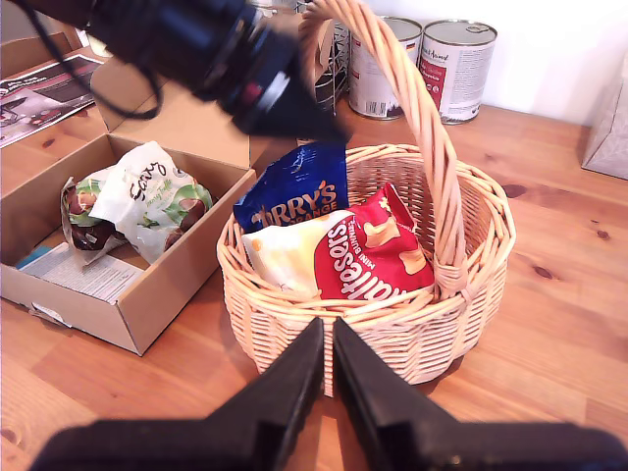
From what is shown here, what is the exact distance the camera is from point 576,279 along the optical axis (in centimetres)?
43.1

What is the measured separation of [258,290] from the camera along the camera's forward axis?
0.885ft

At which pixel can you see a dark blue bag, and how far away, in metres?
(295, 191), 0.321 metres

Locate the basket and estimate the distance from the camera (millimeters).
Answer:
(471,196), 344 millimeters

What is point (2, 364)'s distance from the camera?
14.21 inches

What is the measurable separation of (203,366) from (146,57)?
0.779 ft

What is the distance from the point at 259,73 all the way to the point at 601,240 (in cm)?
41.4

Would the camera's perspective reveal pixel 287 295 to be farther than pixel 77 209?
No

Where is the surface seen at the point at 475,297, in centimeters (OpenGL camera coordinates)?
(9.4, -3.6, -27.0)

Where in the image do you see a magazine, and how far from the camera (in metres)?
[39, 88], 0.752 metres

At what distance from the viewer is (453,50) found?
0.59m

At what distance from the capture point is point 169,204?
0.43 meters

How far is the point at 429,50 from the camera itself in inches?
24.09

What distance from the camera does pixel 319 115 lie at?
27.2 cm

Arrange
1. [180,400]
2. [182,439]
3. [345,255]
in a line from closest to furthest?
1. [182,439]
2. [345,255]
3. [180,400]

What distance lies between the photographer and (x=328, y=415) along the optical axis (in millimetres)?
332

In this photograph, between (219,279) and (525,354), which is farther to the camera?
(219,279)

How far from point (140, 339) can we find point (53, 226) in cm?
20.9

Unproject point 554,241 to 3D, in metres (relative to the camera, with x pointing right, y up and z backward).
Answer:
(0.247, -0.004, -0.470)

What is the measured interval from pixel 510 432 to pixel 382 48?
0.18 metres
